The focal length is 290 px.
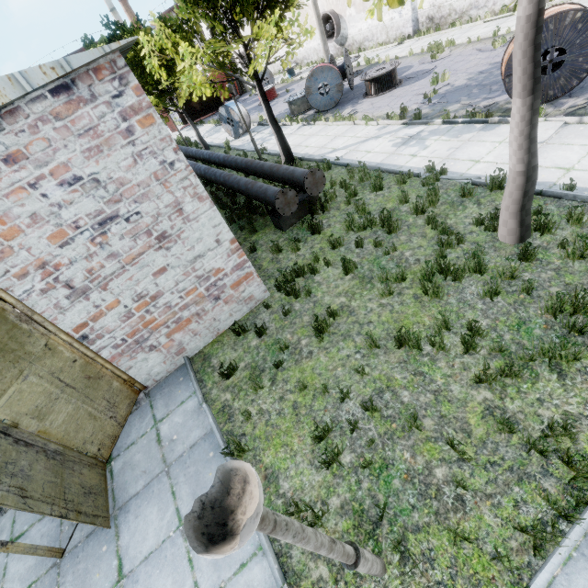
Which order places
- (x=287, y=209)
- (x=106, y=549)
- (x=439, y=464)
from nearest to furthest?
(x=439, y=464) < (x=106, y=549) < (x=287, y=209)

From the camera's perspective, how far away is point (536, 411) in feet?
12.1

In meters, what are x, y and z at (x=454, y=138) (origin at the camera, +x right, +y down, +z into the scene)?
(5.00, -4.85, 9.16)

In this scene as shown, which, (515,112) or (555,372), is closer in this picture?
(555,372)

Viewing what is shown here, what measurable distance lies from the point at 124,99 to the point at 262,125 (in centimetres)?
1816

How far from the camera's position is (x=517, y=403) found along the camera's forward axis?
12.5ft

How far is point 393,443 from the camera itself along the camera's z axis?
4039 millimetres

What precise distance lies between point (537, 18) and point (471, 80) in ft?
35.2

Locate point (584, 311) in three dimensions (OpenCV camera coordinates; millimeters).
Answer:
(4234, 261, 4281)

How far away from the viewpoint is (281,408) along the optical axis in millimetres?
5027

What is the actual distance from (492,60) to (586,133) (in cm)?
839

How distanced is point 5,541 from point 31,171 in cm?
508

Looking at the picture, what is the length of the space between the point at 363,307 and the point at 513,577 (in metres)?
3.99

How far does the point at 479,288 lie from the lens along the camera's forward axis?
519cm

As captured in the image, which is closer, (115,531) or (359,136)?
(115,531)

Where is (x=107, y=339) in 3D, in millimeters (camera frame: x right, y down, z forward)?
(-3540, 865, 5594)

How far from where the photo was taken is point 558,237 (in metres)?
5.31

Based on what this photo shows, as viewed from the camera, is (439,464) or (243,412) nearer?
(439,464)

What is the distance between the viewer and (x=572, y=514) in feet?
9.25

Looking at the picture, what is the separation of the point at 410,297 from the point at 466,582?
3.93 meters

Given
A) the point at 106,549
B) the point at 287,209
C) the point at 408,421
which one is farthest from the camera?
the point at 287,209

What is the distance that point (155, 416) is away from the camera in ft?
19.5

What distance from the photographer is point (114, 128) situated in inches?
171
